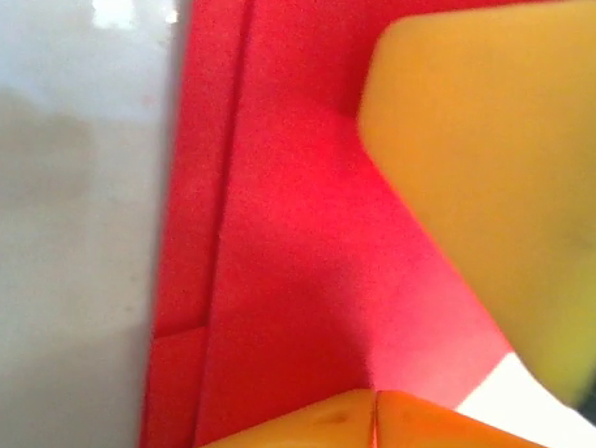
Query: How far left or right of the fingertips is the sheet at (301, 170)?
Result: left: 1.0 centimeters
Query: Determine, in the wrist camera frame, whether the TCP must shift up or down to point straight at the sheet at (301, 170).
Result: up
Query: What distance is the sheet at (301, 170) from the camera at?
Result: 6.6 centimeters
